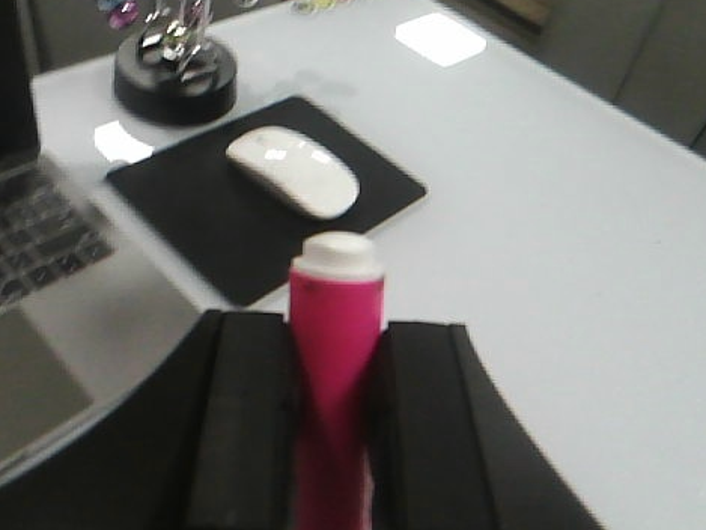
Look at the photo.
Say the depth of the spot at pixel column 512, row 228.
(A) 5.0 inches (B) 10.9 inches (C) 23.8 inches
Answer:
(C) 23.8 inches
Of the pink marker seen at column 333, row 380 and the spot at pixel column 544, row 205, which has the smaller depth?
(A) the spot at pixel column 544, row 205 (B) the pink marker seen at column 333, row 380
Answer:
(B) the pink marker seen at column 333, row 380
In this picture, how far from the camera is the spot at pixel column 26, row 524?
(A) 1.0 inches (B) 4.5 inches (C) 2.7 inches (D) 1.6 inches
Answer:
(C) 2.7 inches
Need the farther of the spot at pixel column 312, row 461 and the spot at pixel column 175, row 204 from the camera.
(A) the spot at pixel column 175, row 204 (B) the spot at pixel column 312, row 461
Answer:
(A) the spot at pixel column 175, row 204
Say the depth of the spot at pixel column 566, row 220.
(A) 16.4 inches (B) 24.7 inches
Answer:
(B) 24.7 inches
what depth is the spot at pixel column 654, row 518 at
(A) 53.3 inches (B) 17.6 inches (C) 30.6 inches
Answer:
(B) 17.6 inches
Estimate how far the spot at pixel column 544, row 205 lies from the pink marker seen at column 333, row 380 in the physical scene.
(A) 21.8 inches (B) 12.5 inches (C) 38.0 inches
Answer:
(A) 21.8 inches
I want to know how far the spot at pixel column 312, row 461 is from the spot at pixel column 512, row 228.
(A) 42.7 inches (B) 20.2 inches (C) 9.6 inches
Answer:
(B) 20.2 inches
